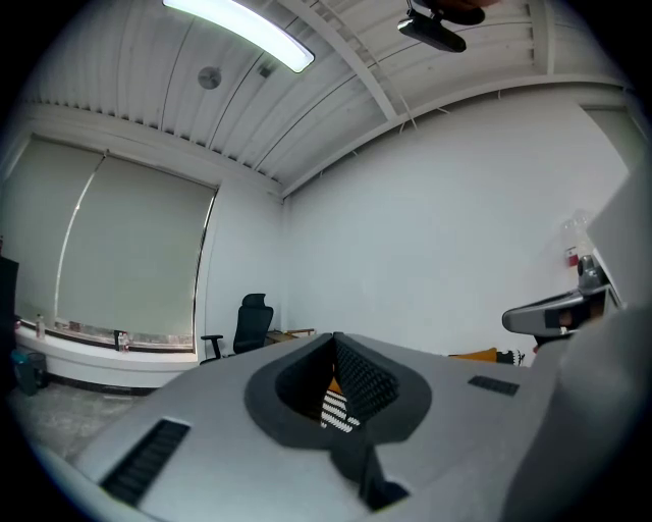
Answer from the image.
Is the surface at <331, 303> further back in the scene than the surface at <383, 279>? Return a boolean.
True
For this photo, is the surface at <395, 222> or the surface at <224, 176> closer to the camera?
The surface at <395, 222>
Distance to the surface at <300, 325> exceeds distance to the surface at <392, 191> by how much?
1.4 feet
